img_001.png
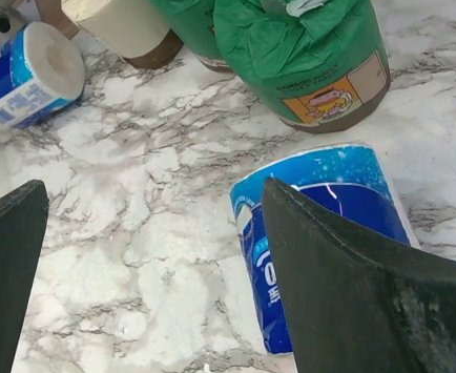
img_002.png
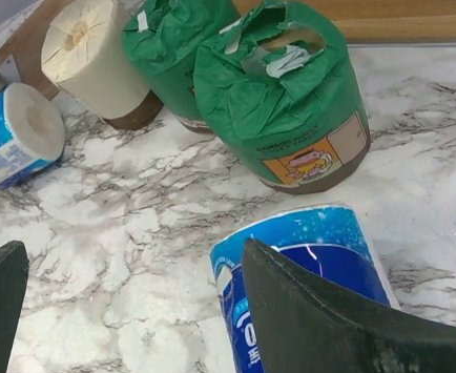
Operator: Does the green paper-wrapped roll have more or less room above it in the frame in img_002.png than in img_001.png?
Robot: More.
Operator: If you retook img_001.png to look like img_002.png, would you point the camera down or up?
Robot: Up.
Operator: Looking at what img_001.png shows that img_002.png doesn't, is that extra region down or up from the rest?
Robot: Down.
